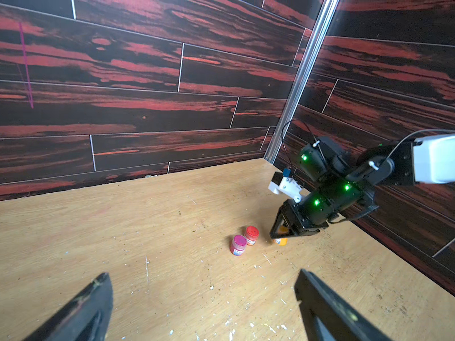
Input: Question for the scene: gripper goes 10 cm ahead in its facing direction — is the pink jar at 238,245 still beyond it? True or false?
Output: true
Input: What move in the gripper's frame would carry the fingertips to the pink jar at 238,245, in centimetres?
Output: right 8.2 cm; down 24.5 cm; forward 25.4 cm
